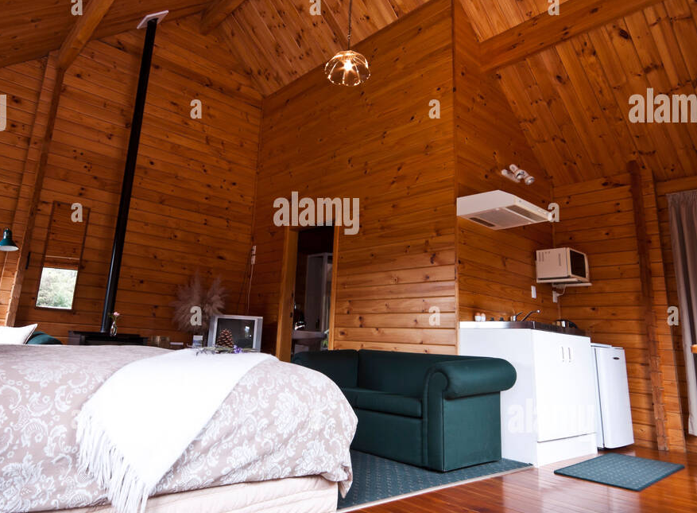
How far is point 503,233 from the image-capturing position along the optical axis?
4.69 metres

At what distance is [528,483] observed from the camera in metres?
2.90

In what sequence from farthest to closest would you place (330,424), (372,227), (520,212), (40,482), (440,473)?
(372,227), (520,212), (440,473), (330,424), (40,482)

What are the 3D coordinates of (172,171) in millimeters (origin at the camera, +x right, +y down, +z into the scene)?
(-2139, -1031, 5732)

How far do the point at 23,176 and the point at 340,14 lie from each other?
3.73 metres

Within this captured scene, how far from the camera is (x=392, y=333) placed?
442 cm

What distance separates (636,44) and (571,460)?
11.1ft

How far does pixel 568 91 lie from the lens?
4.74 m

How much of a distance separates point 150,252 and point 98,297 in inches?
29.4

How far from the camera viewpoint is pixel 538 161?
5.44 m

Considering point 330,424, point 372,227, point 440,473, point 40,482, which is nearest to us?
point 40,482

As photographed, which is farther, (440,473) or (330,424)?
(440,473)

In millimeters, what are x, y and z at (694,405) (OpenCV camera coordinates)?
(2989, 1291, 4456)

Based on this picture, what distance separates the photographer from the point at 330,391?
2.09m

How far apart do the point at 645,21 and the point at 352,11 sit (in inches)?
107

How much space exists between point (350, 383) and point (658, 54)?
12.3 ft

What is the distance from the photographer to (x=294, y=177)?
5.90 meters

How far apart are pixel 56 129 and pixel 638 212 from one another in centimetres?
600

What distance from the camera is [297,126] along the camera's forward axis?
237 inches

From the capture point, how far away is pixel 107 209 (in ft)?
17.1

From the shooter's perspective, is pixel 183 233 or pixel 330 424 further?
pixel 183 233

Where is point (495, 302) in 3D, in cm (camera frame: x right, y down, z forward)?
(130, 41, 444)
